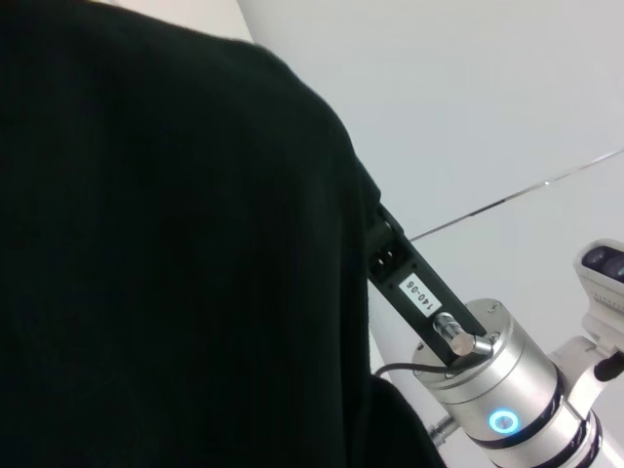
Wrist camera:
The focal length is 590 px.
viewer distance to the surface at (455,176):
56 centimeters
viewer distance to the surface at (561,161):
53 centimeters
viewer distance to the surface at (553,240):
53 centimeters
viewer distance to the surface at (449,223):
56 centimeters
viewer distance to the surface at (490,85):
56 centimeters
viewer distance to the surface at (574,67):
53 centimeters
